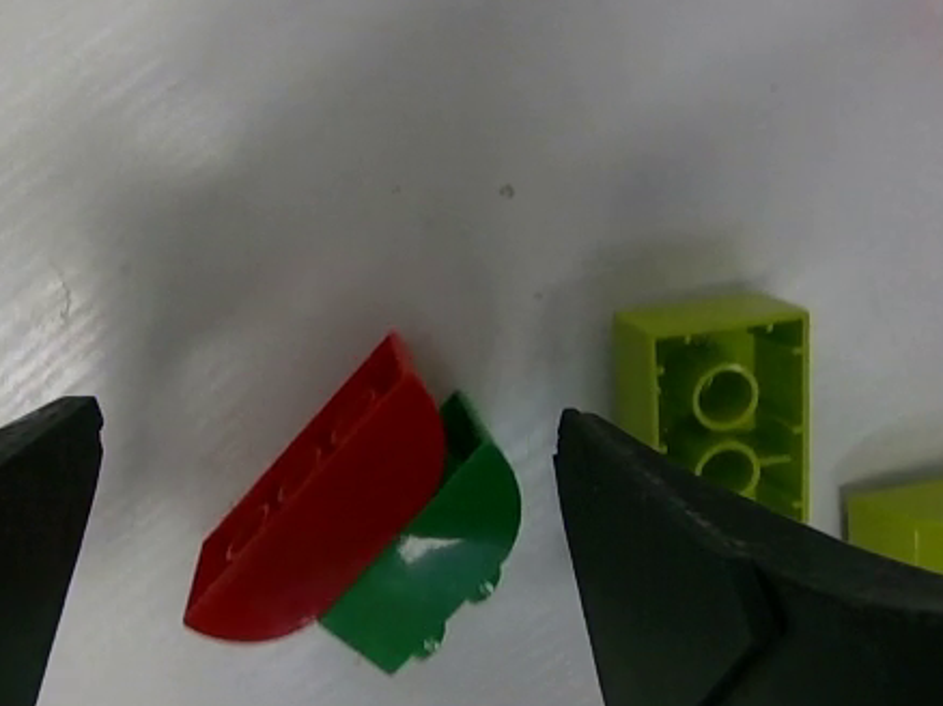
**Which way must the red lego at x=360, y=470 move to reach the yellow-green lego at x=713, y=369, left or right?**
right

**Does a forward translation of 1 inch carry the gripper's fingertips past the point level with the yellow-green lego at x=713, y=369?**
yes

